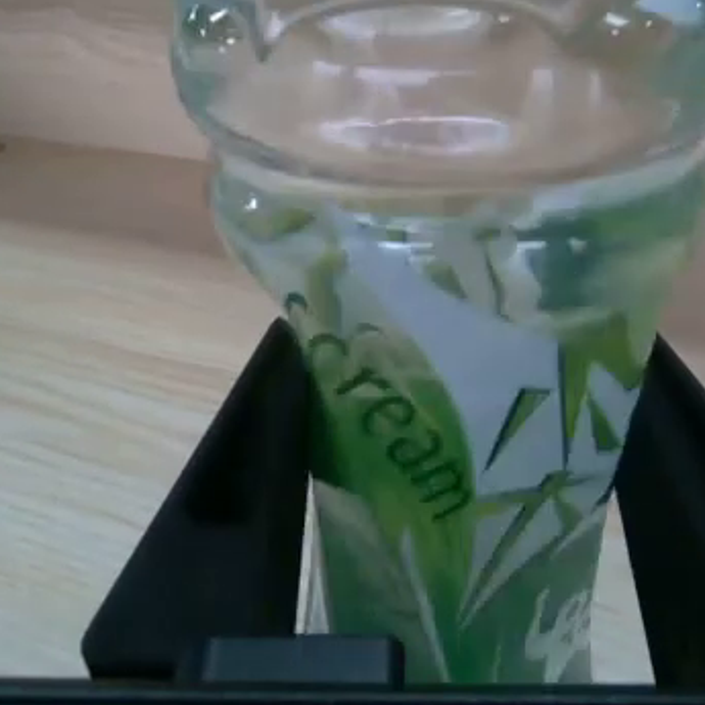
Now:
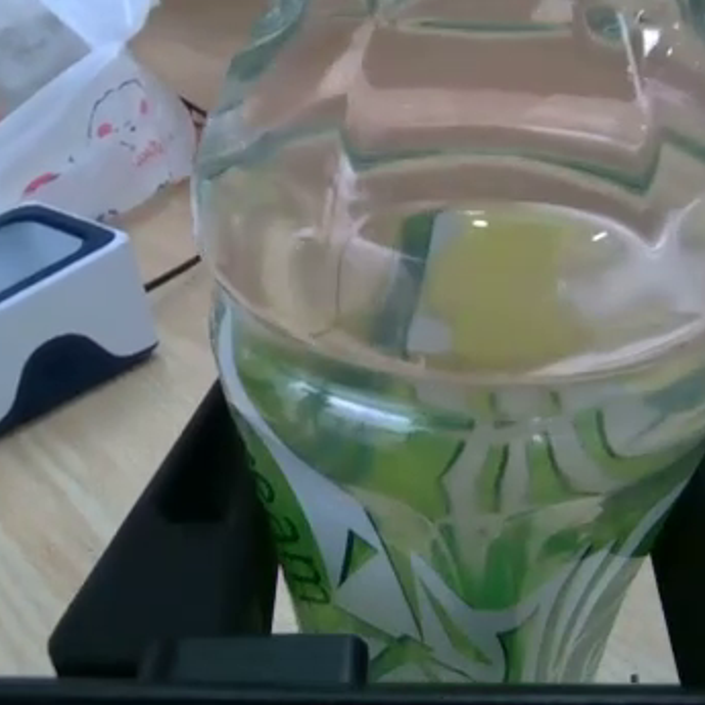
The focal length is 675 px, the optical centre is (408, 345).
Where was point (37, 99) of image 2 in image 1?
out of view
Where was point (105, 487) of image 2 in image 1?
out of view
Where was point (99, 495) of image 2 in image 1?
out of view
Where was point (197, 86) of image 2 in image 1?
out of view
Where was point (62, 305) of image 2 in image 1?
out of view
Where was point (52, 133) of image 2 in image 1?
out of view
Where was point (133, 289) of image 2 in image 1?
out of view
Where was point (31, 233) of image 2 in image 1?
out of view
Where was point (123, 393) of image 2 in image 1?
out of view
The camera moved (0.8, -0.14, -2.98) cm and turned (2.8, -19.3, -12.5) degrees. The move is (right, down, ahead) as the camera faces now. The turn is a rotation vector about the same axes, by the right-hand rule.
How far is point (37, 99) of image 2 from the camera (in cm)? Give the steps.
Match in image 1: out of view, so can't triangulate
Depth by eye ≈ 43.6 cm
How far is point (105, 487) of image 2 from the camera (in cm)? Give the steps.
Match in image 1: out of view, so can't triangulate
Depth by eye ≈ 29.5 cm
